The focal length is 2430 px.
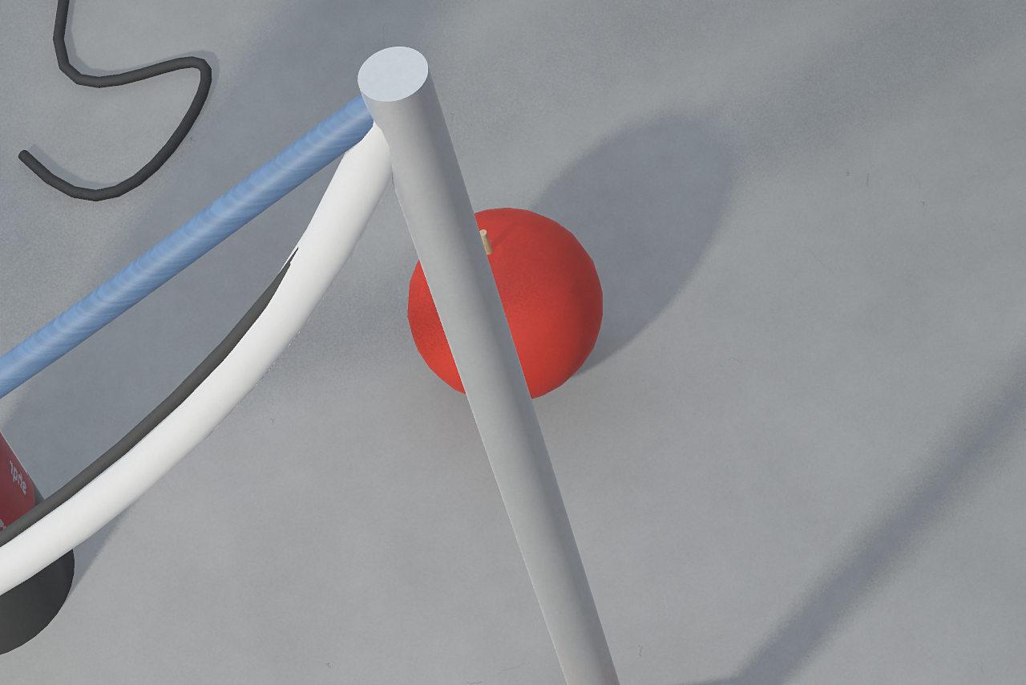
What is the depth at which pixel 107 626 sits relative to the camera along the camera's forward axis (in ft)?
2.632

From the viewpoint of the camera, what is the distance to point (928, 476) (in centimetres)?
77.9

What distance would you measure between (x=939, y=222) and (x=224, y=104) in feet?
0.909

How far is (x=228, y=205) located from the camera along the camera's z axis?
48.1cm

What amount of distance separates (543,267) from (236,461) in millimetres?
131

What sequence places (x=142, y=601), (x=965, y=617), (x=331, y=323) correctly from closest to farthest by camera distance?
(x=965, y=617) → (x=142, y=601) → (x=331, y=323)

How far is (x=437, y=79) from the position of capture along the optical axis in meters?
0.915

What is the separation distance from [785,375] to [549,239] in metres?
0.093

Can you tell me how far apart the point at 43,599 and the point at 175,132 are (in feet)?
0.668

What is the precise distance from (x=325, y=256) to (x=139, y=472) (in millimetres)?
87

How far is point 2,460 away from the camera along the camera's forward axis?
0.761 meters

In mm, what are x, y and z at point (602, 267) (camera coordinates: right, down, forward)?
(31, -26, 850)

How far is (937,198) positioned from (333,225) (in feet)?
1.316

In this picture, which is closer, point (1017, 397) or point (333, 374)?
point (1017, 397)

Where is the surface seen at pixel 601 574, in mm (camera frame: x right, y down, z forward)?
(28, 75, 780)

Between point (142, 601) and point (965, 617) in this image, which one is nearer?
point (965, 617)

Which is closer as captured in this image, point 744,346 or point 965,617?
point 965,617

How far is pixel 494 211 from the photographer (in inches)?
31.61

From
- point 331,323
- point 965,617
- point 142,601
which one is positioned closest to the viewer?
point 965,617

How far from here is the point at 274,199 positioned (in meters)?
0.479

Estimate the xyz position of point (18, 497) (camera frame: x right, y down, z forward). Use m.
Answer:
(-0.157, 0.049, 0.772)

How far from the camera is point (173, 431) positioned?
0.539m

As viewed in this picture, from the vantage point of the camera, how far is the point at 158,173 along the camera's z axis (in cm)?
91.3
